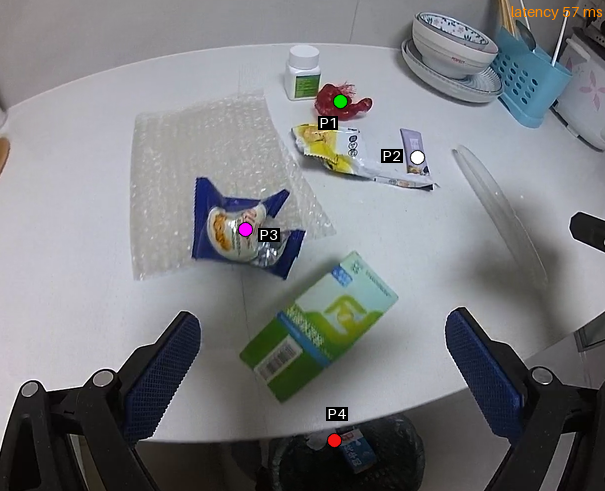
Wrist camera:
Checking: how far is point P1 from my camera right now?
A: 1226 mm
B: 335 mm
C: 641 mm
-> B
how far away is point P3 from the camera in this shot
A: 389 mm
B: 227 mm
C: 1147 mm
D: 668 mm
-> B
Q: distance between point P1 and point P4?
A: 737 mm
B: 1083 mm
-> A
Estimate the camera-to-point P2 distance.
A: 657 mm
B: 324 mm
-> B
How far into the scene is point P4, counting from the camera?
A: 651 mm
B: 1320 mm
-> A
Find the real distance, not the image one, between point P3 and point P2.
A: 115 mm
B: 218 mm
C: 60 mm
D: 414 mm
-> B
